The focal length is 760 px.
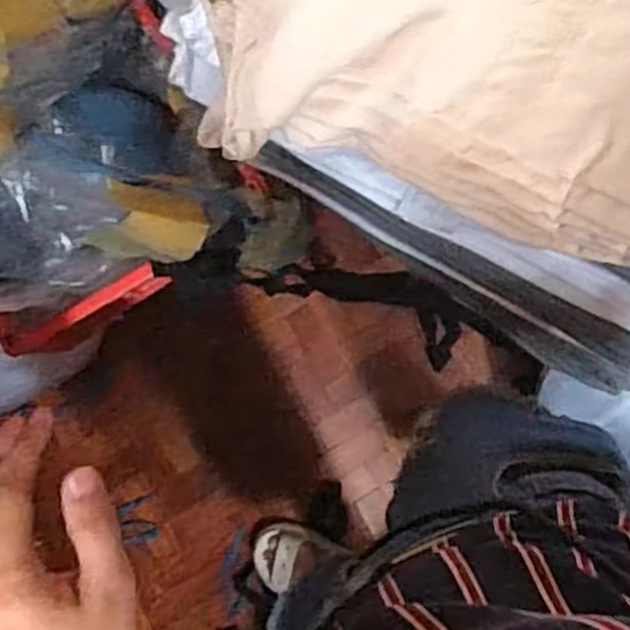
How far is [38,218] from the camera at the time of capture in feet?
2.51

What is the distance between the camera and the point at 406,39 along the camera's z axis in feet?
1.75

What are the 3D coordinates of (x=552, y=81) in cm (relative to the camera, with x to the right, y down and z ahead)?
(18.2, -17.9, 55.0)

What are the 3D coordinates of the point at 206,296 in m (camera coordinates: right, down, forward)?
(-0.156, -0.032, 1.236)

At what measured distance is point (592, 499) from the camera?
44.4cm

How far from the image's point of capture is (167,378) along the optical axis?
1254mm

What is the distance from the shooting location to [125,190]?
724mm

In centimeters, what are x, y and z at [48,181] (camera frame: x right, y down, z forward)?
(-22.5, -12.0, 71.5)

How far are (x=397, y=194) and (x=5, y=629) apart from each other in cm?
45.7

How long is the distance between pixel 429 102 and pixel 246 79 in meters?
0.14

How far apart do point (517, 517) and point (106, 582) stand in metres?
0.21

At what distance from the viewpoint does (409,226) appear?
70.2cm

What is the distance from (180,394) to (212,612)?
341mm

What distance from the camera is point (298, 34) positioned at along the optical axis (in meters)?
0.51

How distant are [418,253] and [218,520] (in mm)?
687

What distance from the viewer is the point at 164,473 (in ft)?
4.14

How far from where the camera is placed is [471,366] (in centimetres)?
124.7
